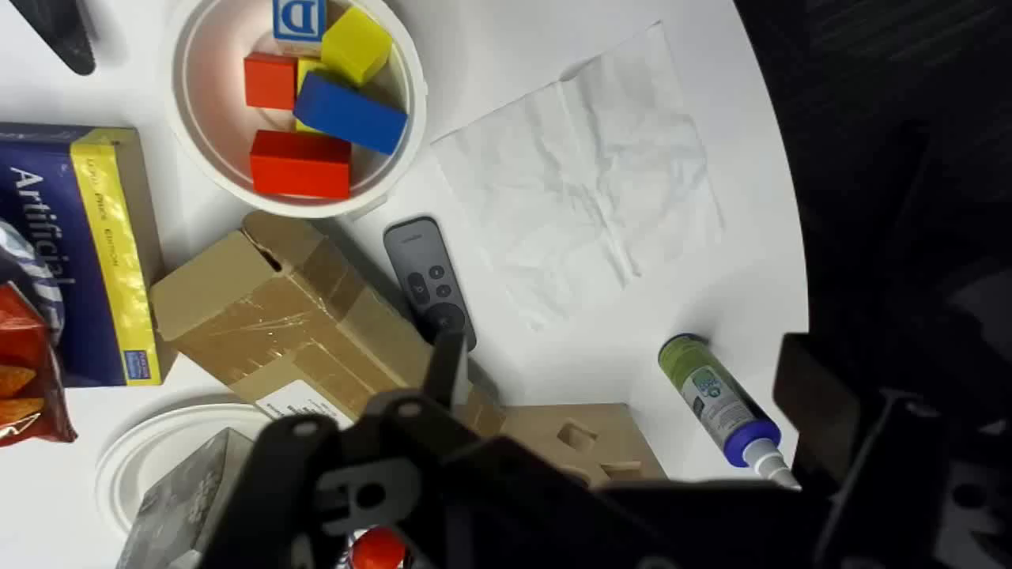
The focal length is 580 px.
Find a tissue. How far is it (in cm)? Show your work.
Pixel: (584, 175)
Endpoints: (475, 247), (697, 130)
Apparent size = √((697 − 475)² + (247 − 130)²) = 251 px
Real size ≈ 21.2 cm
Distance = focal length × real size ÷ apparent size = 580 × 21.2 ÷ 251 = 49.0 cm
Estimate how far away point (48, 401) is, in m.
0.382
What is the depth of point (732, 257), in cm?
55.8
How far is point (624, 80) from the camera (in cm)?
45.6
